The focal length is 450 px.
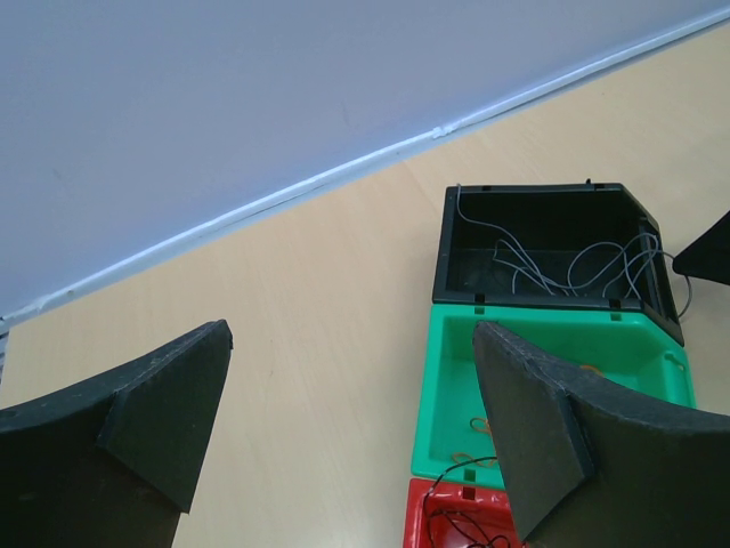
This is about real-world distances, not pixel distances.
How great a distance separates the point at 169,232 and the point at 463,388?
0.394 metres

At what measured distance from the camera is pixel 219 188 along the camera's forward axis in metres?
0.521

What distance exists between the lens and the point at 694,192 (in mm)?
426

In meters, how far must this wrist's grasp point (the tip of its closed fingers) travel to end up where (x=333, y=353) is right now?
0.264

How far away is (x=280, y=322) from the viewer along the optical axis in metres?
0.439

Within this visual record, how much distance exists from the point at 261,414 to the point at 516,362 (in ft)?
1.053

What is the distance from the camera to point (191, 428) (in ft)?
0.388

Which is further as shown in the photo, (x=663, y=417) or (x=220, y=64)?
(x=220, y=64)

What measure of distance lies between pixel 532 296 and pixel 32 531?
30.0 cm

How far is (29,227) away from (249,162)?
242 mm

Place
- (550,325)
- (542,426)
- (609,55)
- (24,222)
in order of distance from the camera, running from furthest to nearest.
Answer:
(609,55) → (24,222) → (550,325) → (542,426)

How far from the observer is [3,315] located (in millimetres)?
538

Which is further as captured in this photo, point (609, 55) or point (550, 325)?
point (609, 55)

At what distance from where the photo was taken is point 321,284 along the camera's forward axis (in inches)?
17.90

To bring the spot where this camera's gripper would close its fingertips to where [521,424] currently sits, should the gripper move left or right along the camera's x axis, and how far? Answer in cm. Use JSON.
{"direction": "right", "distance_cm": 4.3}

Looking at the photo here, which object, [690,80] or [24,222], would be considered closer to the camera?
[24,222]

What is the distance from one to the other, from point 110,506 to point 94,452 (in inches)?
0.50

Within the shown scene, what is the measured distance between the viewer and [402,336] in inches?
15.89

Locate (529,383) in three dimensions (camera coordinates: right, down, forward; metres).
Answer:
(0.036, 0.023, 0.100)

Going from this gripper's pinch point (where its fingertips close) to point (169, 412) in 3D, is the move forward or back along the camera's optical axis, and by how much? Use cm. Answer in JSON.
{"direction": "back", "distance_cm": 4.3}

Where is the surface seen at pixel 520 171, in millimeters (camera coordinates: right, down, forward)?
(167, -119, 487)

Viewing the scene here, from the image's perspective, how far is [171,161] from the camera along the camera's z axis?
18.68 inches

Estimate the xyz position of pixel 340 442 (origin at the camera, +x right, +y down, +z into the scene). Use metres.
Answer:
(-0.022, 0.131, 0.360)

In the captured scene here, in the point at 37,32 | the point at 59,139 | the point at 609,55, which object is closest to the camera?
the point at 37,32

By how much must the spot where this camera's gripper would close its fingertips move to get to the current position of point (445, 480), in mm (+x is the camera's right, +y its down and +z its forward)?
(51, 100, 109)

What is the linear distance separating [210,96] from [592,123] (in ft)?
1.373

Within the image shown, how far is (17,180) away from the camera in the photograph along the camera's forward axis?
16.98 inches
